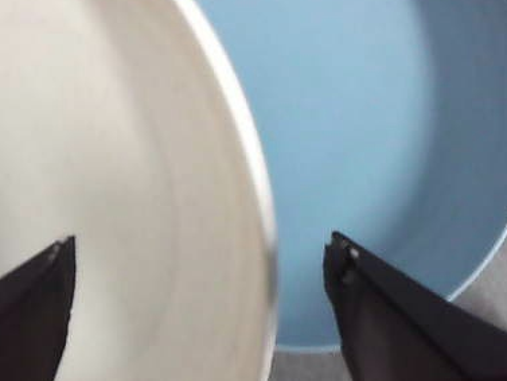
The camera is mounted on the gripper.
From the fingertips, the distance to the blue plate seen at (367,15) comes to 0.15 m.
